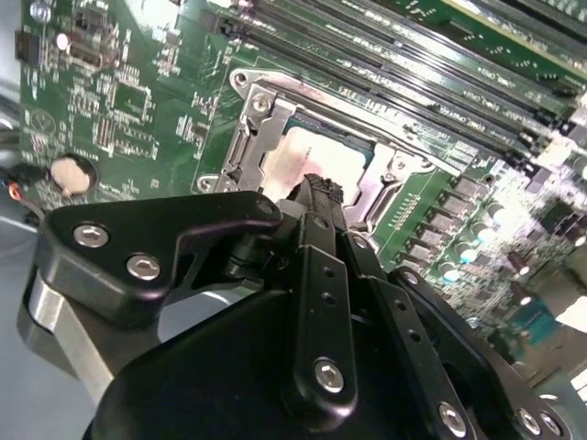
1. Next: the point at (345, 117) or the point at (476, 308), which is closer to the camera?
The point at (345, 117).
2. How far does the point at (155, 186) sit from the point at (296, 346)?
5.9 inches.
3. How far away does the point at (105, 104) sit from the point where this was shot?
6.7 inches.
